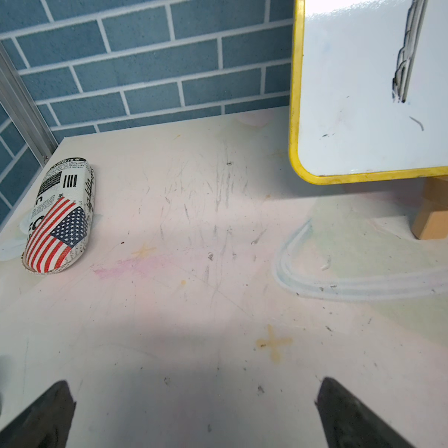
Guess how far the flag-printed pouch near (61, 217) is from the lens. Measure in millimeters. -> around 235 millimeters
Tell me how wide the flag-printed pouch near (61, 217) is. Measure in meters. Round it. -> around 0.06 meters
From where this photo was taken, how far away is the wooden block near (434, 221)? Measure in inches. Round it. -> around 7 inches
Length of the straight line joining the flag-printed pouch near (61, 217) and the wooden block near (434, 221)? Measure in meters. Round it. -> around 0.30 meters
